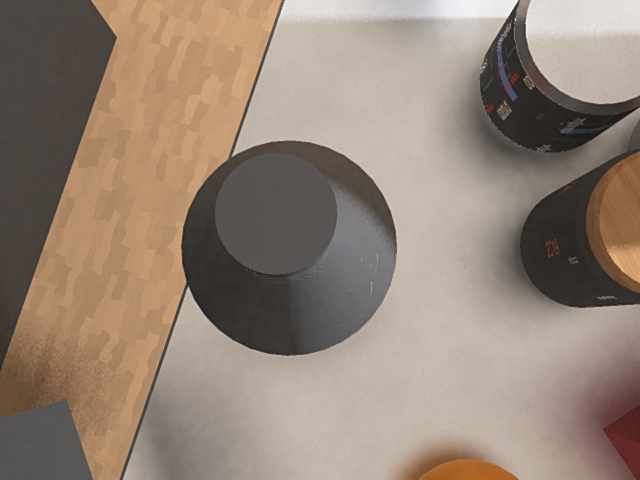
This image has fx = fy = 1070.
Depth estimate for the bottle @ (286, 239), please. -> I'd say 0.263 m.
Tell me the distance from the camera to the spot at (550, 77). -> 0.460 m, roughly.
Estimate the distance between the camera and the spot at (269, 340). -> That's 0.364 m.
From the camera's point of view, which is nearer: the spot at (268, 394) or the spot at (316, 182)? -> The spot at (316, 182) is in front.
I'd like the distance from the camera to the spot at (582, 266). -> Looks like 0.445 m.
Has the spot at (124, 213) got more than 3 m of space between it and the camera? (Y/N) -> N
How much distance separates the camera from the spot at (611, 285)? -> Looks like 0.434 m.
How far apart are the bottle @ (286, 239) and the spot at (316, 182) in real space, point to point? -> Estimated: 0.016 m.
